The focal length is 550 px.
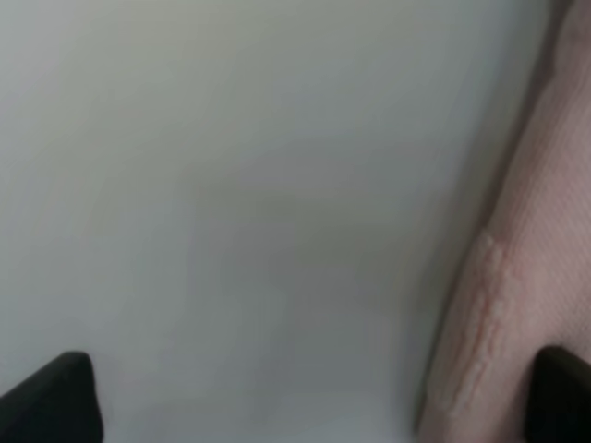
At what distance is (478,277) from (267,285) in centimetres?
4.2

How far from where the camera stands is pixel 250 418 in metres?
0.125

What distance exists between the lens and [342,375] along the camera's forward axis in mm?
122

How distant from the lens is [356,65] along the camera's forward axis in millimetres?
101

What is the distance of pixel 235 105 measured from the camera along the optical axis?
0.342ft

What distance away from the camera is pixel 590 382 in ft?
0.318

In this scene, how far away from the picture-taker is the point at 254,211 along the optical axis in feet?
0.359

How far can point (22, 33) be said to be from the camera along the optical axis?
10.1cm

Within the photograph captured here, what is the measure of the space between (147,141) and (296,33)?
3.4 centimetres

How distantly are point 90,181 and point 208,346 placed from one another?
43 millimetres

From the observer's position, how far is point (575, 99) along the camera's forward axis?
3.85 inches

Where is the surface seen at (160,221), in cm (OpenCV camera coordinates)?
(-2.7, -0.1, 11.1)

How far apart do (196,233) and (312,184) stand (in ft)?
0.083

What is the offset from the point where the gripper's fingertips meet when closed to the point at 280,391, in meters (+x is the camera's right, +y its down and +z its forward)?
(-0.008, 0.006, 0.004)

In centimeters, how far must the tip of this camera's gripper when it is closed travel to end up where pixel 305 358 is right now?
0.3

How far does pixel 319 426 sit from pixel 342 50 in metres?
0.080

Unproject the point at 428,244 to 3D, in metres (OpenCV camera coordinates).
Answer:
(0.027, 0.004, 0.112)

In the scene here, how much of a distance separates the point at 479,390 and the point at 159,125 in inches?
3.26

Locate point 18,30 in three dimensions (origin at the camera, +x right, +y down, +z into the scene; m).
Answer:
(-0.050, -0.035, 0.101)

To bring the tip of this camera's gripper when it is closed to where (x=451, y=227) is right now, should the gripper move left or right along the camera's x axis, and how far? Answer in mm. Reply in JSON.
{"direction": "right", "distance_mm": 26}

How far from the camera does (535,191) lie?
10.3cm
